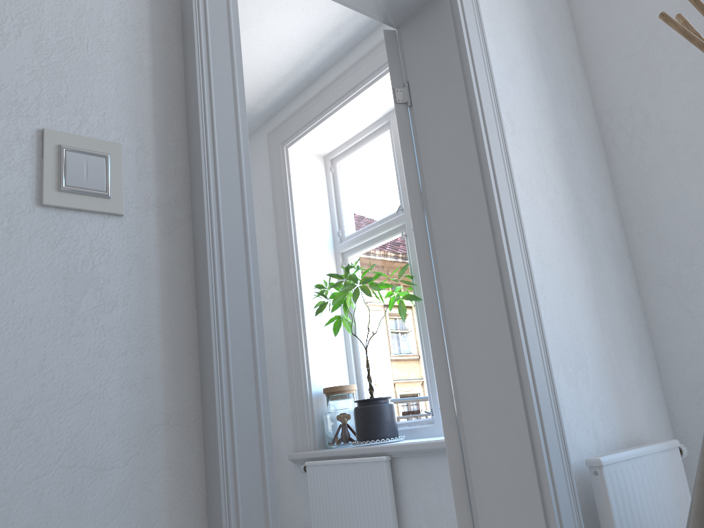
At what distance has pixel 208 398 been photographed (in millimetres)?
980

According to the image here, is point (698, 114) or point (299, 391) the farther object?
point (299, 391)

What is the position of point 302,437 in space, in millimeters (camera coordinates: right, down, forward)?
(-287, 985, 3560)

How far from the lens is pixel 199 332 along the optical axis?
3.36ft

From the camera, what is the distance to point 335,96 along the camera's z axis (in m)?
3.57

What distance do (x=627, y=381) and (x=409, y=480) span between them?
4.35ft

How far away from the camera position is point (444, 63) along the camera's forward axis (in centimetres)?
180

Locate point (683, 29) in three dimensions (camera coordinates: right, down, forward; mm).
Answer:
(757, -547, 1394)

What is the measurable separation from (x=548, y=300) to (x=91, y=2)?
135cm

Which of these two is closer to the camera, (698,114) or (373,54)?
(698,114)

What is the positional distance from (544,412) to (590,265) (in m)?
0.65

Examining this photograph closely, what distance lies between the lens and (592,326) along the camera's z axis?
1861 mm

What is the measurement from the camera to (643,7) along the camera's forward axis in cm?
219

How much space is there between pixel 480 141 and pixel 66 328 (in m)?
1.19

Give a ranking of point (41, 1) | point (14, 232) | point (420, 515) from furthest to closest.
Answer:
point (420, 515) → point (41, 1) → point (14, 232)

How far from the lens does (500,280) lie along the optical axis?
62.5 inches

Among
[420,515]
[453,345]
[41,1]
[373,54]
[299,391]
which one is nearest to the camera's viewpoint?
[41,1]

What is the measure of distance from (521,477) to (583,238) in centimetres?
85

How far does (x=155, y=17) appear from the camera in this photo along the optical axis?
1151mm

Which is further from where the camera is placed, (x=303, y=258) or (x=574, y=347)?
(x=303, y=258)

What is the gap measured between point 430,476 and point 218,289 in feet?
6.84

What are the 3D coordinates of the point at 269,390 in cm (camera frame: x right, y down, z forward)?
(-52, 77, 389)

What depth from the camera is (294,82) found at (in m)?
3.75
